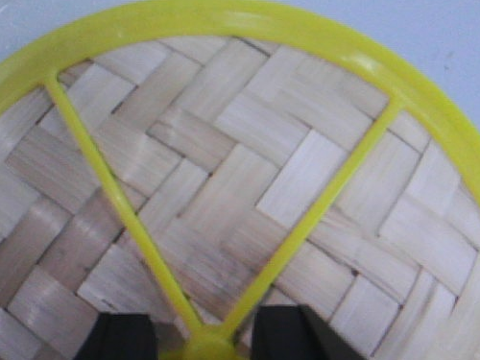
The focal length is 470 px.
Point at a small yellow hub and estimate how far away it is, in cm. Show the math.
Location: (209, 356)
Opposite edges: (182, 358), (234, 358)
Size in the image = 234 - 182 = 52 px
Actual size ≈ 1.3 cm
Depth = focal length × actual size / size in the image = 470 × 1.3 / 52 = 11.8 cm
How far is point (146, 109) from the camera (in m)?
0.146
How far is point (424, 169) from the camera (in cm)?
14.9
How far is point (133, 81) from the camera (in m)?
0.149
